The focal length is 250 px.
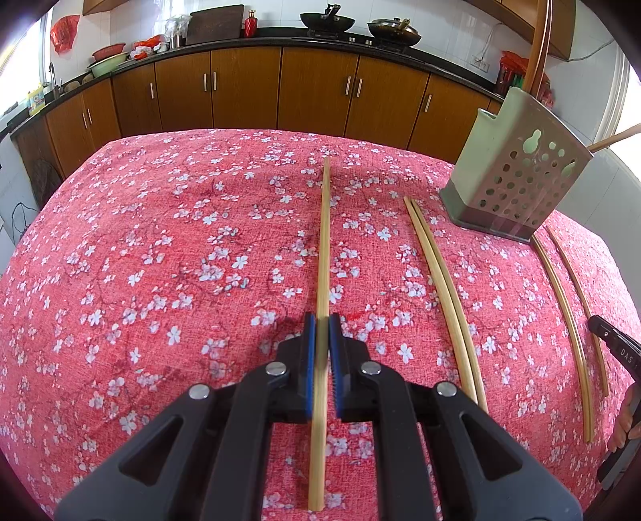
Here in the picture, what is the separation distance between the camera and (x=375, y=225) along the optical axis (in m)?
0.188

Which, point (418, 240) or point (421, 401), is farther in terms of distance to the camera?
point (418, 240)

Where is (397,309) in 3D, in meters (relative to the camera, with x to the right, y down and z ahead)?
(0.048, 0.029, 0.143)

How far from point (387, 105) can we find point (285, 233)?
4.236 ft

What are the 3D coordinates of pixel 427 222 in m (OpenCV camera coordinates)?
(0.096, -0.034, 0.201)

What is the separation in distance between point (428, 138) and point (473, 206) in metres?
1.319

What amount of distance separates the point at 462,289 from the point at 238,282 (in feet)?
0.505

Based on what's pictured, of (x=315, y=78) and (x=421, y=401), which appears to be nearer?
(x=421, y=401)

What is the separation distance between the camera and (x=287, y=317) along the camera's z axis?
0.130m

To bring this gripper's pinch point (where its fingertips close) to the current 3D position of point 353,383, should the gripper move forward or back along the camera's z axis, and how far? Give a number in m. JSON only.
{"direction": "back", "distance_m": 0.060}

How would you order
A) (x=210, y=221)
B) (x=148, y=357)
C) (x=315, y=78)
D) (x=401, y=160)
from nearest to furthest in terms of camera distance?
(x=148, y=357), (x=210, y=221), (x=401, y=160), (x=315, y=78)

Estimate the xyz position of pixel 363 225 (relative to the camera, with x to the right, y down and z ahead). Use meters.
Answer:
(0.034, -0.028, 0.185)

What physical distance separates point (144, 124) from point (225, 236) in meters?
1.675

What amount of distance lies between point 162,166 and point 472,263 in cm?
31.1

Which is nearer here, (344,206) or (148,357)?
(148,357)

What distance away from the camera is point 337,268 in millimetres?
156

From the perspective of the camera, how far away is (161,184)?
0.187 m

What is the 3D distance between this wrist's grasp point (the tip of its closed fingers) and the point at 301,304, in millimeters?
15

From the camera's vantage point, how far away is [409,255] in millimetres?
172

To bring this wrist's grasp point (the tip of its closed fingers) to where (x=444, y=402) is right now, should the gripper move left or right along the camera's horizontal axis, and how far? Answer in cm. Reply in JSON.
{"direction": "right", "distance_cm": 3.6}

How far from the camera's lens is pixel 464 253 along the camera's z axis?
182 mm

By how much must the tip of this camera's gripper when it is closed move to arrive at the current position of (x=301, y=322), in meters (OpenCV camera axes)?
(-0.009, -0.002, -0.001)

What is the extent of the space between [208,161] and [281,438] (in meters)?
0.242

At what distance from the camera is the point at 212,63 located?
88.6cm

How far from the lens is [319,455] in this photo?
3.37 inches

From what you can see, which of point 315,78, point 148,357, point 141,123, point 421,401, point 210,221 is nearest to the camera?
point 421,401

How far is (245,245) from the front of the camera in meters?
0.158
